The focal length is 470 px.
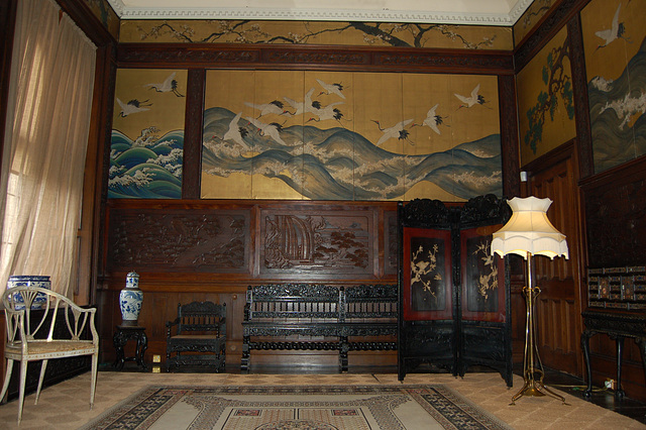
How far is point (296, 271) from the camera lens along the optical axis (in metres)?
6.88

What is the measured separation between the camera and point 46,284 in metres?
4.95

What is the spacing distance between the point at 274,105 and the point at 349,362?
402 cm

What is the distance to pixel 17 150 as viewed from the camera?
197 inches

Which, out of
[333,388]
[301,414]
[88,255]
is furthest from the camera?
[88,255]

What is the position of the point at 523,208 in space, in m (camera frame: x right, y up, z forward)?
(1.99, 0.07, 4.68)

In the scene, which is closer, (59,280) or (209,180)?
(59,280)

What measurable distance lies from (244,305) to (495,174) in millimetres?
4309

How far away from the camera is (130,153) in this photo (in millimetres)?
7168

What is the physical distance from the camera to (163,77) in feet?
24.2

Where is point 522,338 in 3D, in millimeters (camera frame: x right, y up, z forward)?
(2911, -1805, 6871)

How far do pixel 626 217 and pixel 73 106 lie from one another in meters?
6.65

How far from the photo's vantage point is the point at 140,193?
7078 mm

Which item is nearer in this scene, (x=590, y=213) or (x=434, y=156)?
(x=590, y=213)

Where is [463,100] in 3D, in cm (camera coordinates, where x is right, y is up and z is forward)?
(223, 182, 746)

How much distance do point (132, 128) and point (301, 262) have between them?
3.32m

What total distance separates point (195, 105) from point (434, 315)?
469 cm

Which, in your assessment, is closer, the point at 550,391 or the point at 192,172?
the point at 550,391

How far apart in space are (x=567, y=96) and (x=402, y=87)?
2.39 m

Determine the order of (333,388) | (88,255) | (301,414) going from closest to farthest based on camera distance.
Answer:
(301,414) < (333,388) < (88,255)

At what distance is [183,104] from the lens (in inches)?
287

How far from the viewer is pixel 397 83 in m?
7.45

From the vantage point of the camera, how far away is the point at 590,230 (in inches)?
217
